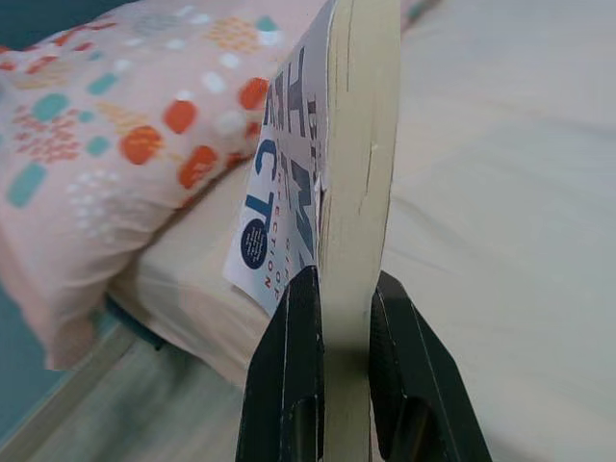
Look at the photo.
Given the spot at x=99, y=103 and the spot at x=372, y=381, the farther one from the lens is the spot at x=99, y=103.
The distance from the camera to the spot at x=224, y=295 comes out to 334 mm.
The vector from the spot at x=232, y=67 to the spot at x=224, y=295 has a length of 234 mm.
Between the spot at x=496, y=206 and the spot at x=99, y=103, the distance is 357 mm.
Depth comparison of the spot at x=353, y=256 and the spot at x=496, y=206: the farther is the spot at x=496, y=206.
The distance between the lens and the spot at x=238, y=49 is 416 mm.
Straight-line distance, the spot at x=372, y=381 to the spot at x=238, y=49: 410 mm.
